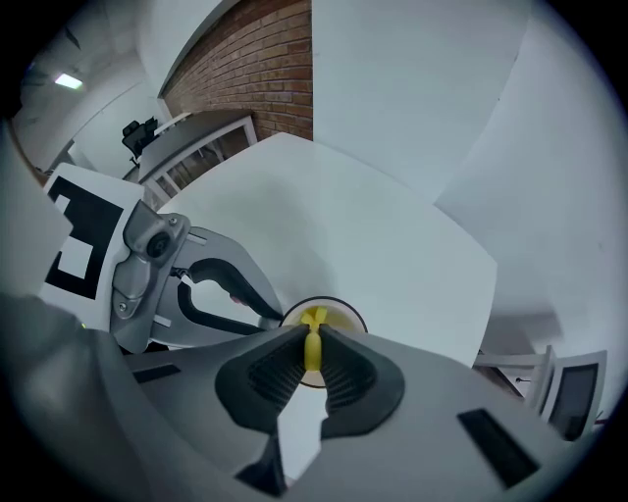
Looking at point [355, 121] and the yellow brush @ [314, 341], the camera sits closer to the yellow brush @ [314, 341].
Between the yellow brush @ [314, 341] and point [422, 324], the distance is 19.9 cm.
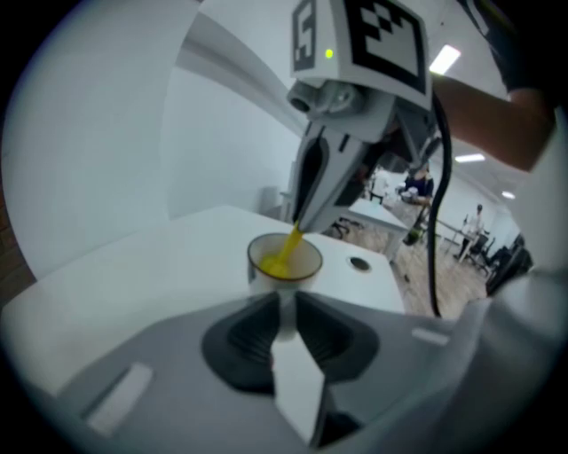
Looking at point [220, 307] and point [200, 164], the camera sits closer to point [220, 307].
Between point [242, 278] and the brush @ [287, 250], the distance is 10.6 cm.
